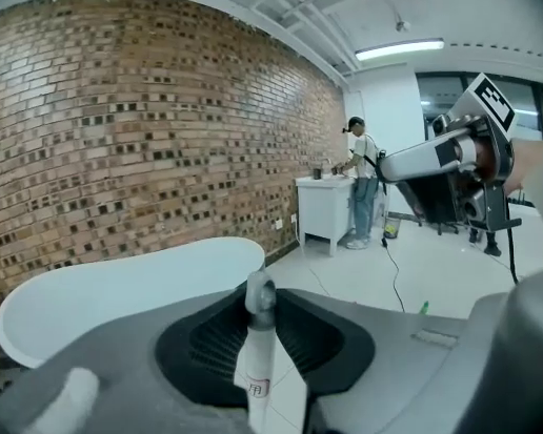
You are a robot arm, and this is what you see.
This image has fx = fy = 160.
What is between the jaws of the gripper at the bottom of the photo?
A white, stick-like object
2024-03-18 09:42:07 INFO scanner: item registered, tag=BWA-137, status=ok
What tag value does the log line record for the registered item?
The log line records the tag as BWA-137.
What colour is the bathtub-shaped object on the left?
White
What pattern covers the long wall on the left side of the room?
It has a brick pattern in mixed brown and tan shades with scattered darker bricks.
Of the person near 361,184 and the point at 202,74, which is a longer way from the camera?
the person near 361,184
